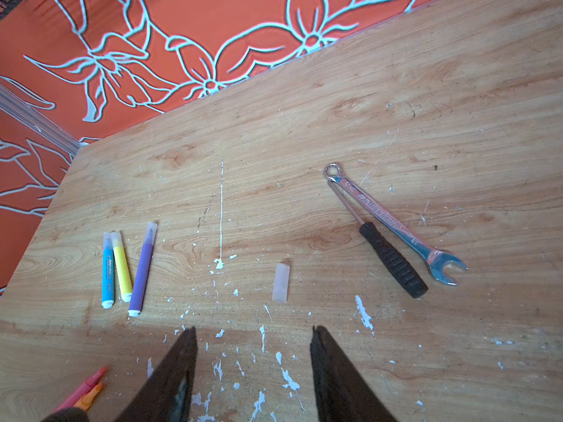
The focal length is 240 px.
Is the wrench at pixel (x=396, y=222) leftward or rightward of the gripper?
right
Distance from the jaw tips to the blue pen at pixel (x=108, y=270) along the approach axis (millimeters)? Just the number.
240
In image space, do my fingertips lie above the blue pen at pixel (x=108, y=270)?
no
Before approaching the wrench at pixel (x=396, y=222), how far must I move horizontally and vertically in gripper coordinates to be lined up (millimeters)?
146 to the right, 35 down
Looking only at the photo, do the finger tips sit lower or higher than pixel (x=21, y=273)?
lower
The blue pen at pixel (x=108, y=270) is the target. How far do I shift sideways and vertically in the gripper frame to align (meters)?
0.234 to the left, 0.176 down
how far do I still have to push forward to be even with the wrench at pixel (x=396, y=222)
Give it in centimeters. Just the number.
14.2
